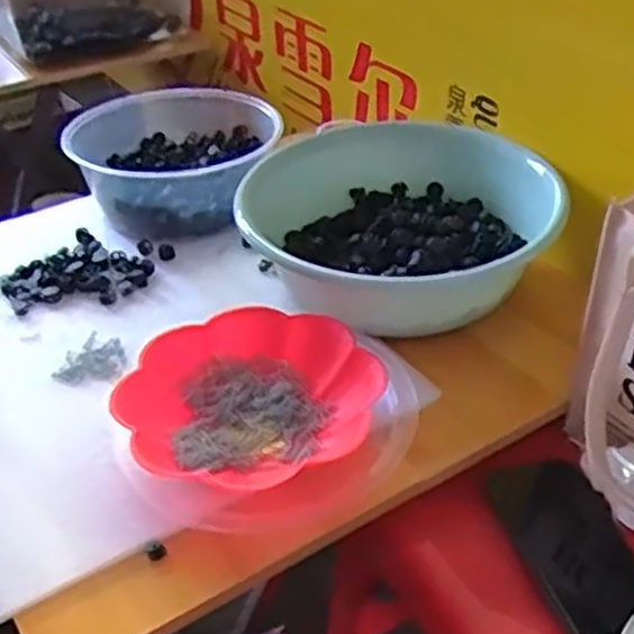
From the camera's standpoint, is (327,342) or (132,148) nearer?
(327,342)

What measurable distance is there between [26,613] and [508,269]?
1.535ft

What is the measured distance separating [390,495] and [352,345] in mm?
128

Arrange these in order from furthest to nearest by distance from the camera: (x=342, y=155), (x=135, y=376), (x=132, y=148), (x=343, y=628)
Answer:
(x=132, y=148) > (x=342, y=155) > (x=343, y=628) > (x=135, y=376)

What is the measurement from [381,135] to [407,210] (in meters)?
0.10

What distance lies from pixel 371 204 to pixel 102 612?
51.6 cm

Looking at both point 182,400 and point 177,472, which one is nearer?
point 177,472

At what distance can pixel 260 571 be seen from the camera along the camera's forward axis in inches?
22.40

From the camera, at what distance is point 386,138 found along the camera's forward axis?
2.915 ft

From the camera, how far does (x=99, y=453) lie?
637 mm

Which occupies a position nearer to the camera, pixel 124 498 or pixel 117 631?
pixel 117 631

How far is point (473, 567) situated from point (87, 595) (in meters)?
0.27

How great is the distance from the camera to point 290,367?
27.21 inches

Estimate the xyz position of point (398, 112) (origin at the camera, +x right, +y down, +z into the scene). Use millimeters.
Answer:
(96, -240, 994)

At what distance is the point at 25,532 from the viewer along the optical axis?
22.61 inches

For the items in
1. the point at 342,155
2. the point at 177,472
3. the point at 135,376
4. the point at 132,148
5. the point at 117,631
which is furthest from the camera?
the point at 132,148

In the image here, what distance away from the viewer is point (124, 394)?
633 mm

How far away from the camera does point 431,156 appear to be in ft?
2.93

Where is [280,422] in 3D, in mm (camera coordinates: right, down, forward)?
(-29, 83, 652)

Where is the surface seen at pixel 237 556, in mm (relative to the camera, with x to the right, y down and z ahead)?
(-54, 162, 559)

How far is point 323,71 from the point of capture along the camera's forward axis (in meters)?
1.10

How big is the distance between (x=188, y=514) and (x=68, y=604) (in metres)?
0.10

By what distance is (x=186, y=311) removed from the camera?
31.55 inches
